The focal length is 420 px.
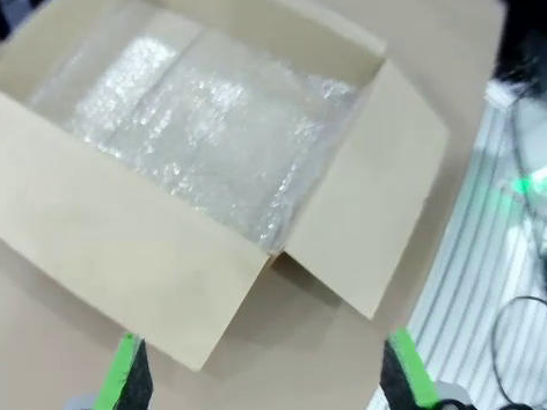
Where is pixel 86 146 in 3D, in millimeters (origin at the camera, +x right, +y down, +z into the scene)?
(-165, -54, 345)

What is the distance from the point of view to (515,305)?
64.0 cm

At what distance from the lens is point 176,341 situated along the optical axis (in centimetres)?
35.4

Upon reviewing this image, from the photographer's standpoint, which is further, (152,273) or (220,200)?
(220,200)

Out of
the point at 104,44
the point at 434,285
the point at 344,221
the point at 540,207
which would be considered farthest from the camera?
the point at 540,207

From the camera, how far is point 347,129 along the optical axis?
0.39m

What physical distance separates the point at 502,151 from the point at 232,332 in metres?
0.65

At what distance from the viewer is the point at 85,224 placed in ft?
1.15

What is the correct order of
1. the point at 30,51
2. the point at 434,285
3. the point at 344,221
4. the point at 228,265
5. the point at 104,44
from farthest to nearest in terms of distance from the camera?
1. the point at 434,285
2. the point at 104,44
3. the point at 30,51
4. the point at 344,221
5. the point at 228,265

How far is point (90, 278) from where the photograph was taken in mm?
356

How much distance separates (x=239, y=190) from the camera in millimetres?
451

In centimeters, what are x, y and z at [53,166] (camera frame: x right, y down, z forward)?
(-20.1, -3.8, 34.9)

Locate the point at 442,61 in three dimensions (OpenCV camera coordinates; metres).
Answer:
(0.261, -0.222, 0.590)

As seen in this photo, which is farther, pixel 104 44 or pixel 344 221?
pixel 104 44

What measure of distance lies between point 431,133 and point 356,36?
0.451 ft

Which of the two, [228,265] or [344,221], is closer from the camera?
[228,265]

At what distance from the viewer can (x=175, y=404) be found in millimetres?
372

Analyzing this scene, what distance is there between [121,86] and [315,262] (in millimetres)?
309

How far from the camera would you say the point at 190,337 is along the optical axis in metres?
0.35

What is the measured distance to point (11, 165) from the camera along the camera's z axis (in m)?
0.35

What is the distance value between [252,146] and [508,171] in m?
0.55

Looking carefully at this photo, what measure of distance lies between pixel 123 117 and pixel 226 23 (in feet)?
0.59

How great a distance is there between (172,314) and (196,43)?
0.34 meters
